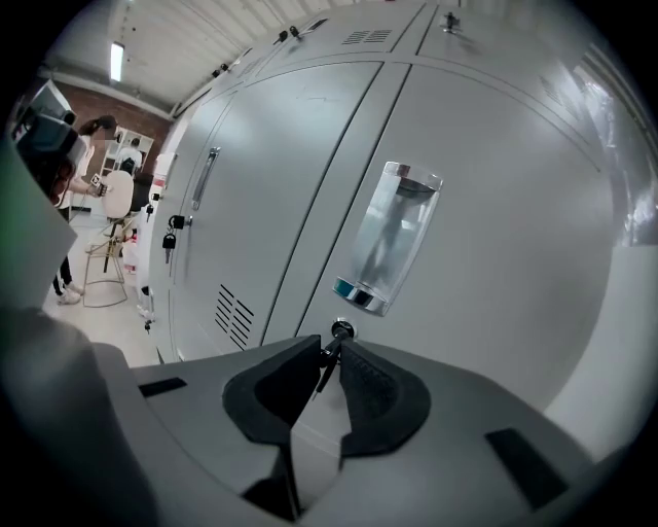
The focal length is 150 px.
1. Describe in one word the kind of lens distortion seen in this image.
Fisheye
2. Estimate how far from the lens the lock at (341, 330) is. Use centimetres. Round it.
I'd say 11cm.
3. Say whether the spot at (315, 311) is located less than 9.5cm from the camera that shot this. True or false?
false
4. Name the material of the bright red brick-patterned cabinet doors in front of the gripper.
The doors are plain grey, not red brick-patterned.
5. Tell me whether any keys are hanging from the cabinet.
Yes, keys are hanging there.
6. Verify: the spot at (206, 309) has smaller depth from the camera than the spot at (354, 196). True or false?
false
